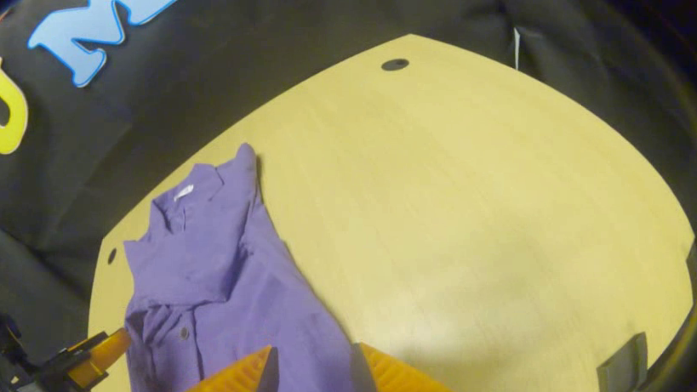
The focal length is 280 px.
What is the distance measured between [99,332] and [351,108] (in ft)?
2.760

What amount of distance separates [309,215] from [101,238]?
89.3 centimetres

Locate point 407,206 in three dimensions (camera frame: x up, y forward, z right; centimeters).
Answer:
(-1.1, 29.1, 6.4)

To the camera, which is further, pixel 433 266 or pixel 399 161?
pixel 399 161

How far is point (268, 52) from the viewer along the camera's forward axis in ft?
1.680

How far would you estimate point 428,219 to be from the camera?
271 mm

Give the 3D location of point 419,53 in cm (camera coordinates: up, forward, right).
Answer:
(34.7, 49.4, 16.2)

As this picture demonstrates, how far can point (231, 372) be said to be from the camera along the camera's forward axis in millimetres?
95

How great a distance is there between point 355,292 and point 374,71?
47.1cm

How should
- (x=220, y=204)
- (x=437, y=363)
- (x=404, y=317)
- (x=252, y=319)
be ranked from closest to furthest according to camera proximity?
(x=437, y=363) → (x=404, y=317) → (x=252, y=319) → (x=220, y=204)

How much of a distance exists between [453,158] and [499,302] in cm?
18.6

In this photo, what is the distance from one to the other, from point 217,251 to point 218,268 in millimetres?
37

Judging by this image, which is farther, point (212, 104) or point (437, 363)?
point (212, 104)

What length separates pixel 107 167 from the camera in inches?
20.45

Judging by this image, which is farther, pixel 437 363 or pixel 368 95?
pixel 368 95

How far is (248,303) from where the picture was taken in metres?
0.281

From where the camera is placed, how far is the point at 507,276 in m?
0.204

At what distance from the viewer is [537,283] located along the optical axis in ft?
0.617

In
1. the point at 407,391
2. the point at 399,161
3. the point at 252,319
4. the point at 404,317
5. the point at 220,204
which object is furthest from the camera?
the point at 220,204

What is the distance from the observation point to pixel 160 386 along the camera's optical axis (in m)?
0.225

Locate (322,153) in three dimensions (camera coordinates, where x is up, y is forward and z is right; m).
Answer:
(0.073, 0.405, -0.038)

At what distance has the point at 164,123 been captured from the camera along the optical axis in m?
0.525

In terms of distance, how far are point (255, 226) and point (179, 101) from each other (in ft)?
1.400
